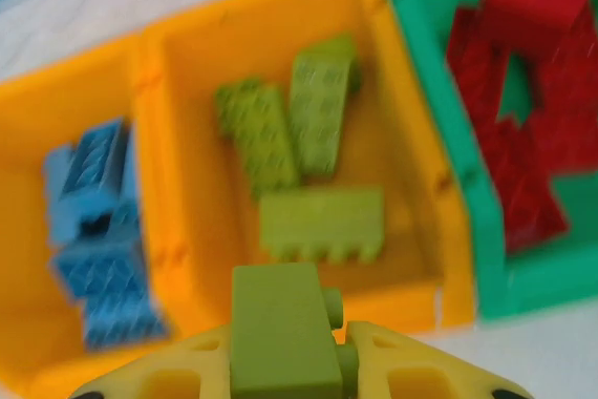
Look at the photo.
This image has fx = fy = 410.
Q: Could you estimate how far the lime lego at (283, 342) is from the fingertips of the gripper?
A: 0.023 meters
Q: Which way must you shift to be aligned with the red-filled green bin at (482, 264): left or right?
A: Right
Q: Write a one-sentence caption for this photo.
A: A yellow gripper holds a green toy brick above bins of building bricks sorted by colour.
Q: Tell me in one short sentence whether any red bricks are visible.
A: Yes, there are red bricks on the right side of the photo.
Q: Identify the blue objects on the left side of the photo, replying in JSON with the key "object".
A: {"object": "toy building bricks"}
Q: How far forward, along the gripper's axis, is the red-filled green bin at (482, 264) from the tips of the jaws?
A: 0.066 meters
